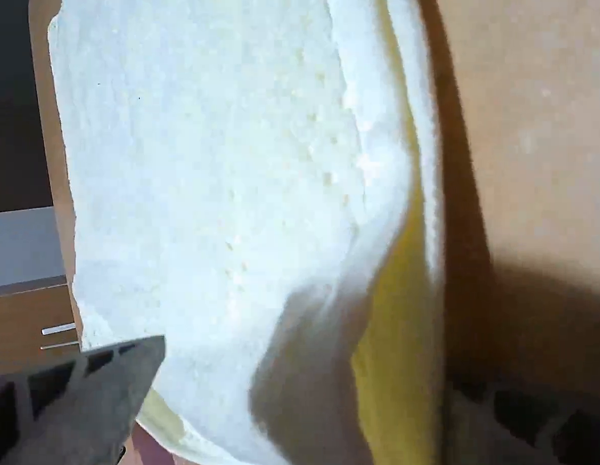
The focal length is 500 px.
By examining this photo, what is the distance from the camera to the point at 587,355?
79mm

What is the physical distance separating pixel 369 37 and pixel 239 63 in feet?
0.195

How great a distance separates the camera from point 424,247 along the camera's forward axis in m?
0.096

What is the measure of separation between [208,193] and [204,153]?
1.5 cm

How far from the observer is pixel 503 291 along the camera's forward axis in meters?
0.091

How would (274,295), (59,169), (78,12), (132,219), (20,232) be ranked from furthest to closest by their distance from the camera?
(20,232) > (59,169) > (78,12) > (132,219) > (274,295)

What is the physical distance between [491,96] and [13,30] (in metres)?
1.756

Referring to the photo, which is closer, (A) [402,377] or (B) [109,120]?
(A) [402,377]

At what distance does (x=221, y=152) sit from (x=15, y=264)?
142.2 centimetres

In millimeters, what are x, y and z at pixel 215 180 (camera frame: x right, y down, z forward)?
(-30, -18, 177)

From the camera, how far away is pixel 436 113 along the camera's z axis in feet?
0.308

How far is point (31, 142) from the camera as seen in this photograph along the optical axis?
1.948m

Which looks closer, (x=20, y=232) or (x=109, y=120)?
(x=109, y=120)

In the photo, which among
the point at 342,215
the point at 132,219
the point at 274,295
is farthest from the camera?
the point at 132,219

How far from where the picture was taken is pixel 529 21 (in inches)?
3.03

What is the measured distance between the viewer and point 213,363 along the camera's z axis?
0.194 meters

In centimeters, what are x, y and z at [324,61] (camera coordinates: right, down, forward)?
(0.6, -4.2, 12.0)

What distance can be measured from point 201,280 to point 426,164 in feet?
0.422

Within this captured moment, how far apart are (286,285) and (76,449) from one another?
7.6cm

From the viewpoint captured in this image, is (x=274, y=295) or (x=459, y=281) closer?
(x=459, y=281)

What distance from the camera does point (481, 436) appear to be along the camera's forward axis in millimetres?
78

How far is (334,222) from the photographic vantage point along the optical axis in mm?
125

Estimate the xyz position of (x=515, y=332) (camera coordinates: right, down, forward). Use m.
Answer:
(0.040, 0.019, 0.090)
